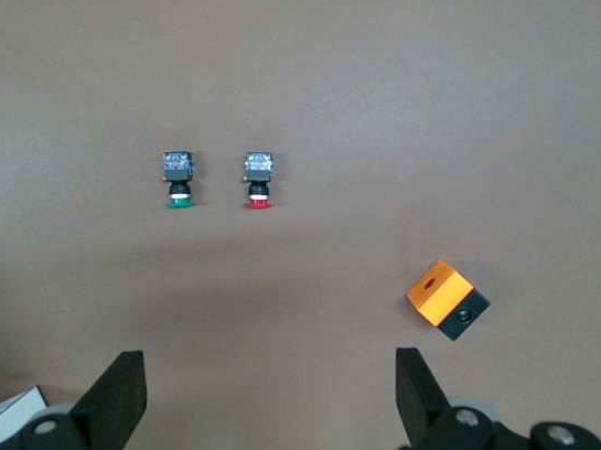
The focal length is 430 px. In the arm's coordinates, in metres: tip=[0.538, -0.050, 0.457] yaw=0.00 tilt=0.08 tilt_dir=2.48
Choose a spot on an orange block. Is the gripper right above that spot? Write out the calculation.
Orange block: at (442, 288)
Going straight down, the gripper lands at: (308, 219)
Offset right in the picture ≈ 0.178 m
Offset up in the picture ≈ -0.083 m
Picture right, in the arm's axes = (cos(yaw), sin(yaw)) = (cos(0.00), sin(0.00)) = (1.000, 0.000)
Picture up, in the arm's axes = (-sin(yaw), cos(yaw)) = (0.000, 1.000)
Move = offset right * picture right + offset up * picture up = 0.178 * (1.000, 0.000) + (-0.083) * (0.000, 1.000) = (0.178, -0.083) m
Target = tip + move = (0.538, -0.050) + (0.178, -0.083) = (0.716, -0.133) m
Length of the move = sqrt(0.178^2 + (-0.083)^2) = 0.196 m
Lined up (within 0.02 m)? 0.196 >= 0.02, so no
